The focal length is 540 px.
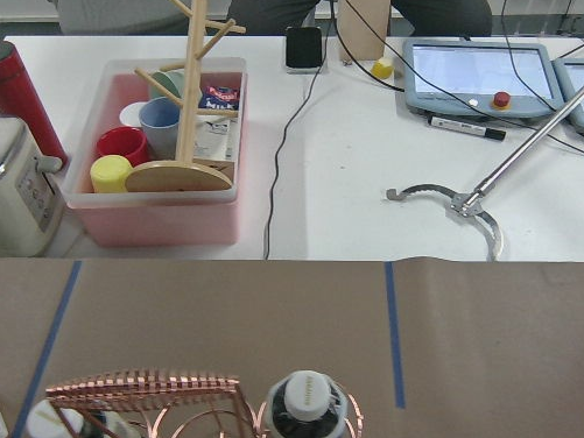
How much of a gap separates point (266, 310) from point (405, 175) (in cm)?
29.9

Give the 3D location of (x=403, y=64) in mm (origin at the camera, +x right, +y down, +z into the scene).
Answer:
(191, -264, 929)

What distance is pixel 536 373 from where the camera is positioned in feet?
1.84

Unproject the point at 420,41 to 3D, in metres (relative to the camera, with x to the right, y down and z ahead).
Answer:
(0.226, -0.313, 0.959)

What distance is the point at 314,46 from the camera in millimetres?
951

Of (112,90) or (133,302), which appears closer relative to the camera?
(133,302)

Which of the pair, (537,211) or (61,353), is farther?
(537,211)

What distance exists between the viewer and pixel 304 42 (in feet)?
3.13

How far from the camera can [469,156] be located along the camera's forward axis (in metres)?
0.80

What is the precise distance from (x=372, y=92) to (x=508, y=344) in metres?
0.48

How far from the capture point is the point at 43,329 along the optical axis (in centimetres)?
61.5

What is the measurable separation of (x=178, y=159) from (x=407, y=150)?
35.1 cm

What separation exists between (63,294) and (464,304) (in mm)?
469

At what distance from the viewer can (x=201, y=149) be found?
0.73 meters

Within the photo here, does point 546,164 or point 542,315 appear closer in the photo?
point 542,315

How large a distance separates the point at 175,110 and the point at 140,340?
1.084 ft

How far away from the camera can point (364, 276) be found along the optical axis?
0.65 meters

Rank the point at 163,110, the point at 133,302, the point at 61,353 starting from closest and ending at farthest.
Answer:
the point at 61,353, the point at 133,302, the point at 163,110

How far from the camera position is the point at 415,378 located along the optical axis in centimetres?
56.7

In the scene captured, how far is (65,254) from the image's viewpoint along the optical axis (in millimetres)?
688

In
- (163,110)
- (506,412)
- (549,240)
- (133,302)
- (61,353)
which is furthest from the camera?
(163,110)

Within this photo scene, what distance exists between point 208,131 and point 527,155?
46.8cm

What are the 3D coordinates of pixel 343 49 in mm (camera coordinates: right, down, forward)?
(89, -292, 942)
